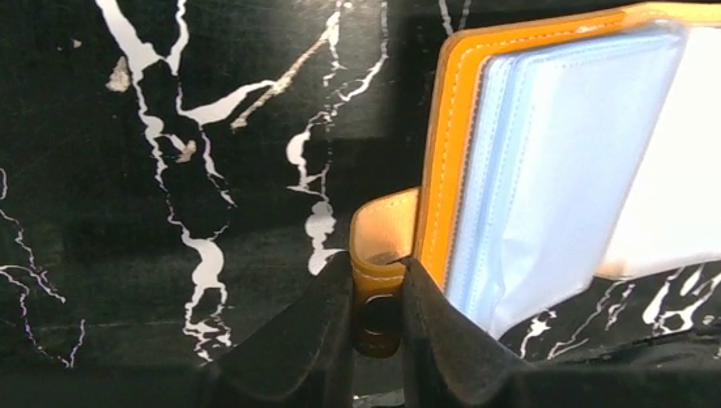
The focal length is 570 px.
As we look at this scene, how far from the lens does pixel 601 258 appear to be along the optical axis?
0.640ft

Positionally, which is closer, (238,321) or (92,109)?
(92,109)

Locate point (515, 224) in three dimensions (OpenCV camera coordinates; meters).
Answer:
(0.044, 0.006, 0.160)

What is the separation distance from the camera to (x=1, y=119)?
123 mm

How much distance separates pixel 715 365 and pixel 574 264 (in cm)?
20.2

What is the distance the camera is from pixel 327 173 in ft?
0.51

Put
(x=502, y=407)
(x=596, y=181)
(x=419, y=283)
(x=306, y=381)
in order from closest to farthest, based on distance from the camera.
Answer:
(x=502, y=407) < (x=306, y=381) < (x=419, y=283) < (x=596, y=181)

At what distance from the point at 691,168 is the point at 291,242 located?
0.430 feet

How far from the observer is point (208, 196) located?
15.0 cm

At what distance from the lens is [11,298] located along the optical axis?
0.494 feet

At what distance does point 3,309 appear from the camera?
15.2 cm

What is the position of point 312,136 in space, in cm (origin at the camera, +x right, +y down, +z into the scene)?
(-1.2, -1.7, 14.7)

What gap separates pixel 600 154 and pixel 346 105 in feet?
0.24

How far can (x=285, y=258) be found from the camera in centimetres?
17.0

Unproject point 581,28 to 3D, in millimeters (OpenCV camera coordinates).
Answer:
(57, -45, 141)

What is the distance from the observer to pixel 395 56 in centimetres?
14.0

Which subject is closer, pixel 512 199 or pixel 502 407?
pixel 502 407

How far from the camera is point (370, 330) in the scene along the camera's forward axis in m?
0.13

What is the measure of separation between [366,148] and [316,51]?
0.03 meters

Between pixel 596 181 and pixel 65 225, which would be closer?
pixel 65 225

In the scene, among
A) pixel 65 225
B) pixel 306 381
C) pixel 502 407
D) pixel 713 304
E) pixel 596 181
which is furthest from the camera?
pixel 713 304

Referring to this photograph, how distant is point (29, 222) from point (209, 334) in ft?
0.21

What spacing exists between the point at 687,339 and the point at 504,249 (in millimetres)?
188
